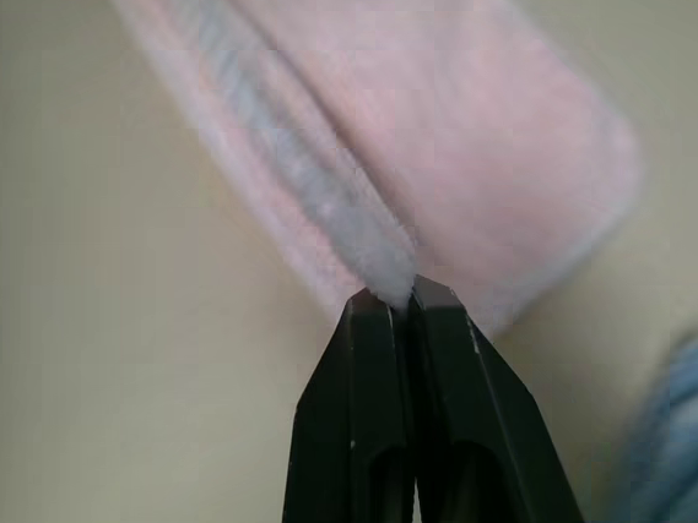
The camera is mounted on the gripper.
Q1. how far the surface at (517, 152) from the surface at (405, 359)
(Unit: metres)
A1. 0.148 metres

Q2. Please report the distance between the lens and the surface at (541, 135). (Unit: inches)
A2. 8.0 inches

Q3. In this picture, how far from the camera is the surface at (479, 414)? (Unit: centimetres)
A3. 6.0 centimetres

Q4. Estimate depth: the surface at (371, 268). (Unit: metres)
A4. 0.091 metres

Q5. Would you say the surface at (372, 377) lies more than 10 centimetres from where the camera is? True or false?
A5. false

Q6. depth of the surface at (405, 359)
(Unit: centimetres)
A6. 7.6 centimetres

